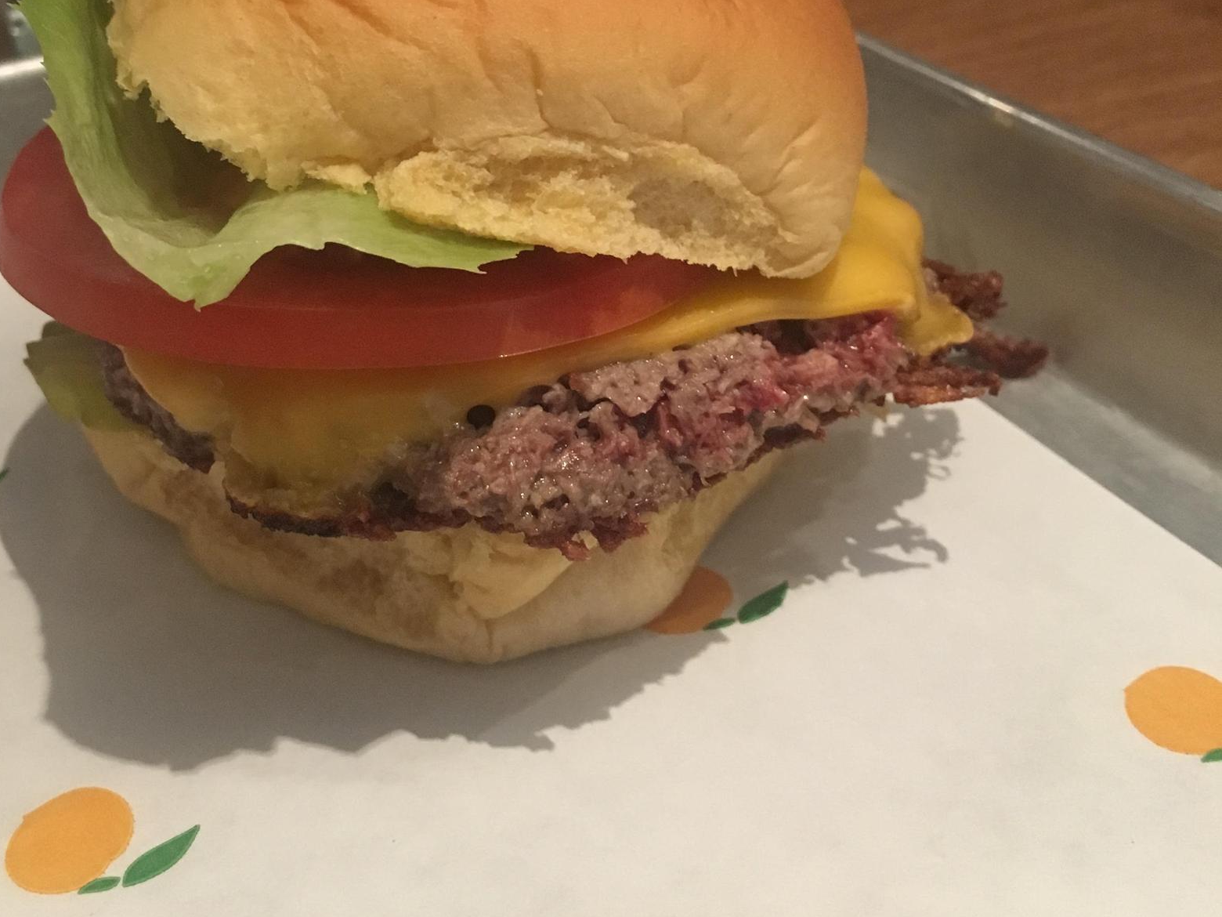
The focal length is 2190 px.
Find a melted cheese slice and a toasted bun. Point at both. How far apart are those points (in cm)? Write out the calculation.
Melted cheese slice: pixel (439, 397), depth ≈ 27.3 cm
Toasted bun: pixel (483, 26), depth ≈ 26.2 cm
Difference in the image plane ≈ 4.6 cm
Depth difference = 27.3 − 26.2 = 1.1 cm
Total distance = √(difference in the image plane² + depth difference²) = √(4.6² + 1.1²) = 4.7 cm
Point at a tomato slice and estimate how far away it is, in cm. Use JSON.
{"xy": [311, 291], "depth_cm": 27.2}
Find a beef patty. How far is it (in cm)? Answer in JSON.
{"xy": [632, 423], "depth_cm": 27.5}
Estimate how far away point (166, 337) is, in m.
0.28
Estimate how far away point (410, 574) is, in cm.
28.6
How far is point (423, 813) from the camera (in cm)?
27.1
